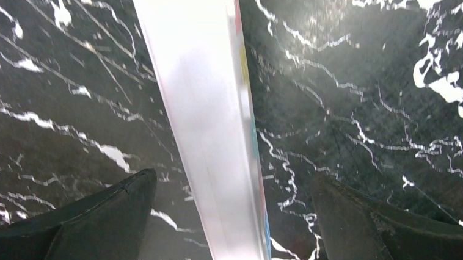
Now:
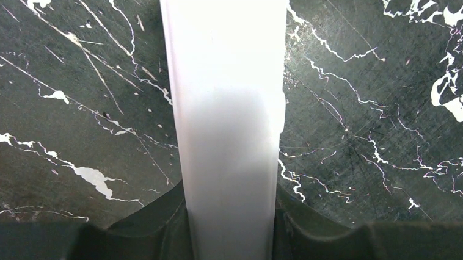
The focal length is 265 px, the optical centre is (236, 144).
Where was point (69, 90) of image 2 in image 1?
[90, 86]
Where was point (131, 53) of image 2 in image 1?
[133, 55]
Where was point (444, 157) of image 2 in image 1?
[436, 137]
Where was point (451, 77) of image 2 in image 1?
[433, 58]
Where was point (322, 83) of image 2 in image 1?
[299, 71]
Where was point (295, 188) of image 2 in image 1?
[285, 166]
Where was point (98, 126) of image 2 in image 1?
[114, 114]
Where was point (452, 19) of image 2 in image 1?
[428, 2]
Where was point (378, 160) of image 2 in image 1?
[364, 140]
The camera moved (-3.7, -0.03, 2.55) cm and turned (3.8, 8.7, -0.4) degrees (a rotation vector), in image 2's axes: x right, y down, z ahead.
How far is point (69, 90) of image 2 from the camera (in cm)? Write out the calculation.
Match in image 1: (90, 86)
Lens distortion: small
With the camera's turn undone = (90, 86) rotated by (-3.8, -8.7, 0.4) degrees = (35, 98)
Shift in x = 35 - 69 = -34 px
Pixels from centre = 35 - 236 = -201 px
Depth = (focal length · move right - pixels from centre · move ahead) / shift = (265 · (-3.7) - (-201) · 2.55) / (-34) = (-980.5 - (-512.55)) / (-34) = -467.95 / (-34) = 13.8 cm
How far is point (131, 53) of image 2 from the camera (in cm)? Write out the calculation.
Match in image 1: (133, 55)
Lens distortion: small
With the camera's turn undone = (133, 55) rotated by (-3.8, -8.7, 0.4) degrees = (87, 67)
Shift in x = 87 - 131 = -44 px
Pixels from centre = 87 - 236 = -149 px
Depth = (focal length · move right - pixels from centre · move ahead) / shift = (265 · (-3.7) - (-149) · 2.55) / (-44) = (-980.5 - (-379.95)) / (-44) = -600.55 / (-44) = 13.6 cm
